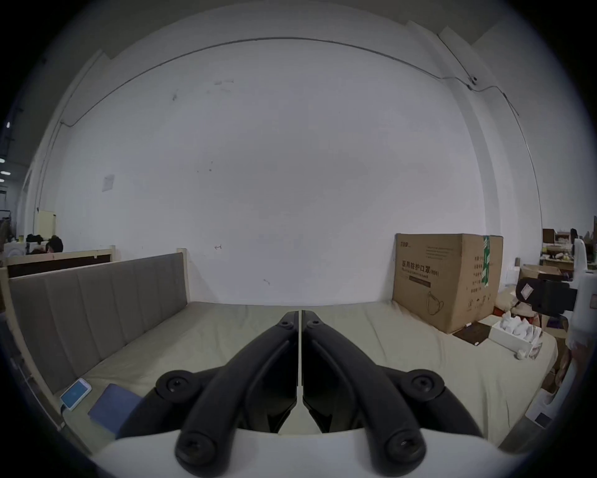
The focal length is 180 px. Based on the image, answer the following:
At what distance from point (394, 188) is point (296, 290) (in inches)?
40.86

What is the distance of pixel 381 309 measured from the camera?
100.4cm

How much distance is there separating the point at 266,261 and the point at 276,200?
403 mm

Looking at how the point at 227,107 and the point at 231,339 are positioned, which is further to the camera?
the point at 227,107

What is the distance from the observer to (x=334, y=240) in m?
1.16

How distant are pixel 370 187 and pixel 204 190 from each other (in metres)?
1.18

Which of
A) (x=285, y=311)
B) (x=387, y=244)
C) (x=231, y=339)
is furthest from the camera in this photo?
(x=387, y=244)

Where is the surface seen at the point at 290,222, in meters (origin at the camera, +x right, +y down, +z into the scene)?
(-0.055, -0.114, 1.141)

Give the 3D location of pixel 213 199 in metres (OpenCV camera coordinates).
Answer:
(-0.587, -0.274, 1.104)

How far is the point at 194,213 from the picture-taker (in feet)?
3.60

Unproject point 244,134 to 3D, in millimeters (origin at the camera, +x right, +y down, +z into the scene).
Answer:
(-396, -766, 1107)

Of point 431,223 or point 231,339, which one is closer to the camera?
point 231,339

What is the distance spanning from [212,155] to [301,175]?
0.68 meters

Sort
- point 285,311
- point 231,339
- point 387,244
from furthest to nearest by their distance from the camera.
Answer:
point 387,244
point 285,311
point 231,339

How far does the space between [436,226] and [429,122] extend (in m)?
1.06

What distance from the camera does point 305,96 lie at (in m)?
1.13

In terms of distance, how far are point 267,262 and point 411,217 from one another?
113.1cm

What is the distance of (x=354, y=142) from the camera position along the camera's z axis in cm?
115.7

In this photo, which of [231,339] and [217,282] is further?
[217,282]

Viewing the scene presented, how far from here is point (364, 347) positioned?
62.5 centimetres

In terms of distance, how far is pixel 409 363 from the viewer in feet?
1.53

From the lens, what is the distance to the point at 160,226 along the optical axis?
1078mm

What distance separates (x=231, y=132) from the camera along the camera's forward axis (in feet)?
3.61
